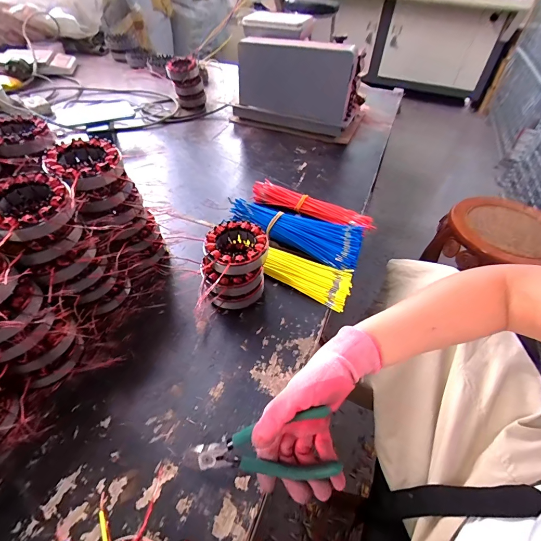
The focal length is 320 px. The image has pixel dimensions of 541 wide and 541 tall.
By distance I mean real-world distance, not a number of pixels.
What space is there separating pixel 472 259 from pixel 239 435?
2.689ft

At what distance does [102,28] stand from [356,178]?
1452mm

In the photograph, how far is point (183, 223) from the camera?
1.992 feet

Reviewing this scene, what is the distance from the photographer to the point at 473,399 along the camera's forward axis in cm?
43.7

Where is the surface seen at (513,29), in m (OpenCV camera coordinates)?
(1.518, -1.508, 2.015)

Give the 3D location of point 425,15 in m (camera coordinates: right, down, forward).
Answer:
(0.983, -1.612, 2.040)

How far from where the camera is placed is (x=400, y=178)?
151.4 cm

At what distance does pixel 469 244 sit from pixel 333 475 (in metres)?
0.796

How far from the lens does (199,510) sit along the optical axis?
31.3 cm

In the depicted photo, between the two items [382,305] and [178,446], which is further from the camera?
[382,305]

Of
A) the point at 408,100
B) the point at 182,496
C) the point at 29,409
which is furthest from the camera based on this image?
the point at 408,100

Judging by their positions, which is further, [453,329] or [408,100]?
[408,100]

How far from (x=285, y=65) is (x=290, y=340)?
73.2cm

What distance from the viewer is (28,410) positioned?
384 millimetres

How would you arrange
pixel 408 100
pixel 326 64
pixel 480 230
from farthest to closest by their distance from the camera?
pixel 408 100, pixel 480 230, pixel 326 64

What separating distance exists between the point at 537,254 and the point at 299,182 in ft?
2.170

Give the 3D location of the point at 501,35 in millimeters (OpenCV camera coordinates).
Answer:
(1483, -1513, 2071)

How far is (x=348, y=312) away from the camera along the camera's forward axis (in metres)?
1.143

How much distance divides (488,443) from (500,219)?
74.6 cm

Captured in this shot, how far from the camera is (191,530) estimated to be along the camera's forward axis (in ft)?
0.994

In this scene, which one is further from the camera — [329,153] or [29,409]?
[329,153]

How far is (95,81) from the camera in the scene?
42.08 inches

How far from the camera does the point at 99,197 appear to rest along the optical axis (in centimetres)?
40.9
